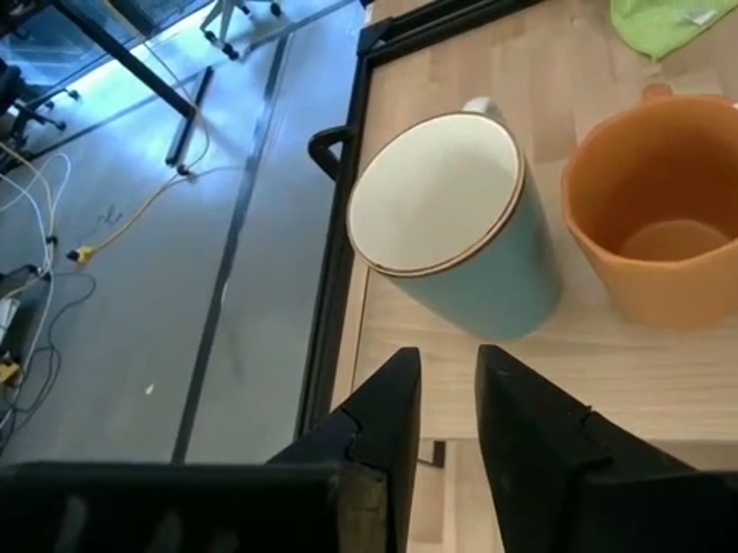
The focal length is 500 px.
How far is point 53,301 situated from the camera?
110.03 inches

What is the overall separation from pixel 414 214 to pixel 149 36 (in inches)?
161.83

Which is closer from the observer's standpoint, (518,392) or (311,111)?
(518,392)

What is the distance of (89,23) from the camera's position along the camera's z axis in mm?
2453

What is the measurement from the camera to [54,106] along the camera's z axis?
424.3 centimetres

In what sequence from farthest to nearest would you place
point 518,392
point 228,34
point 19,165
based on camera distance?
point 19,165, point 228,34, point 518,392

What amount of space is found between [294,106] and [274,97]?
0.690 feet

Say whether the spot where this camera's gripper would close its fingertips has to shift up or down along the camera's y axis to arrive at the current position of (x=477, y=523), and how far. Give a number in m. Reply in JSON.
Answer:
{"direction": "down", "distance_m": 0.188}

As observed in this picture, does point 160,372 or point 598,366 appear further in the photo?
point 160,372

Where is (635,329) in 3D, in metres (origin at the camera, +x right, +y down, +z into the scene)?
(0.153, 0.030, 0.273)

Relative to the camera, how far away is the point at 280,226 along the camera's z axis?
2.08 m

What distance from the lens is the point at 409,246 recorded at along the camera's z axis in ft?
0.78

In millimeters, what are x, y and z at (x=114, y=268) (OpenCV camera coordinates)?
(-1290, -42, 2625)

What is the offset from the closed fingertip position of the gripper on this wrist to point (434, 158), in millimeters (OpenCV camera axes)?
(16, -80, 146)

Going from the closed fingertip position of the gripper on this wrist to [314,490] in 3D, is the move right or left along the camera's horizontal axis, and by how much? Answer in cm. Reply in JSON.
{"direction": "left", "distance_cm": 2.2}

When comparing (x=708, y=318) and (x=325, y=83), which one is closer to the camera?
(x=708, y=318)

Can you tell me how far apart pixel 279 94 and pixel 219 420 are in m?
1.64

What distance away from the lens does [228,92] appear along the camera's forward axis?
2877 mm

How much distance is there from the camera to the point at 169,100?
2.87 metres

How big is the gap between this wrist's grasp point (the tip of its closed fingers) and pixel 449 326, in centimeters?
23.4

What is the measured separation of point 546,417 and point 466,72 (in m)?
0.68

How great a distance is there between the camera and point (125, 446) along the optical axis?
196.9 centimetres

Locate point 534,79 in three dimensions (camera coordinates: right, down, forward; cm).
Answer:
(20.4, -24.3, 60.0)

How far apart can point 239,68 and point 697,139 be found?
309.4 cm

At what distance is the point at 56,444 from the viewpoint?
2.21m

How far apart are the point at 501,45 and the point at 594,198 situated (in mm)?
503

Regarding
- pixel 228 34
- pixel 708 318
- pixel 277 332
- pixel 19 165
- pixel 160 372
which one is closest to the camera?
pixel 708 318
